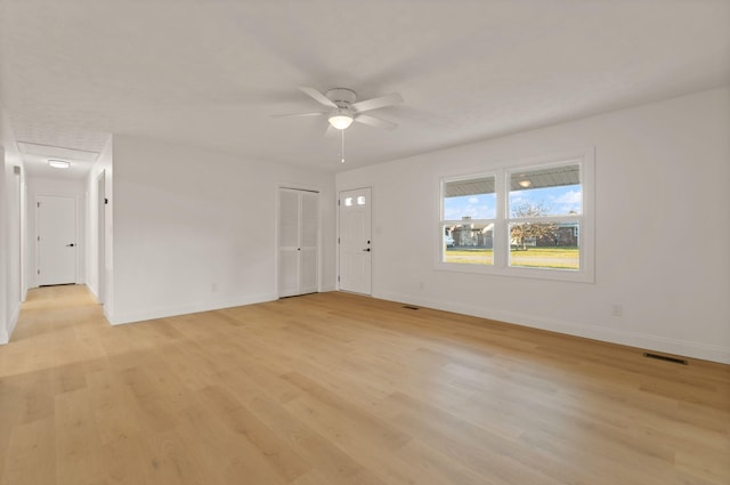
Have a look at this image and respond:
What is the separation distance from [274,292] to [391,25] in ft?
16.1

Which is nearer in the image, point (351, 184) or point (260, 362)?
point (260, 362)

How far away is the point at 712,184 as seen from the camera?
3.05 metres

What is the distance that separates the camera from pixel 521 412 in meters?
2.16

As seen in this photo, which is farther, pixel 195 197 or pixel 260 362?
pixel 195 197

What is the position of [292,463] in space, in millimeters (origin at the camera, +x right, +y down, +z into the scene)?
(-384, 1173, 1674)

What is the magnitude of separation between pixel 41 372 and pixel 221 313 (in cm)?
221

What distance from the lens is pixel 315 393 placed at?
244cm

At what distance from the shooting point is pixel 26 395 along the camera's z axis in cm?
239

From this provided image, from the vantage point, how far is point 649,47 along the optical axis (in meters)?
2.34

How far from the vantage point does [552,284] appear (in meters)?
4.02

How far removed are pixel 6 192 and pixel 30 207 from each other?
15.7ft

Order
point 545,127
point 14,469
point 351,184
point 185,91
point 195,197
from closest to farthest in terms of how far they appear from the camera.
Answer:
point 14,469 < point 185,91 < point 545,127 < point 195,197 < point 351,184

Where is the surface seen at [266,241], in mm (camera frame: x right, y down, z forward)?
(-1819, -21, 5820)

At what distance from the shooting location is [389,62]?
2.52 meters

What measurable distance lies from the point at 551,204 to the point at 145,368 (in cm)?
488

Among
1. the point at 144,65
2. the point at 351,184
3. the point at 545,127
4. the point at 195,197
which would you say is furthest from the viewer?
the point at 351,184

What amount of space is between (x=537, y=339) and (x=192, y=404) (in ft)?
11.6

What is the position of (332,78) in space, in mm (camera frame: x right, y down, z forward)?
(-282, -1426, 2740)

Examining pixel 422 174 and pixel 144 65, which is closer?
pixel 144 65

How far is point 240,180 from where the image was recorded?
5.46 m

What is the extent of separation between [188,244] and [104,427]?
3.31 metres

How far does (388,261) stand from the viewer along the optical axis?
5.98 meters
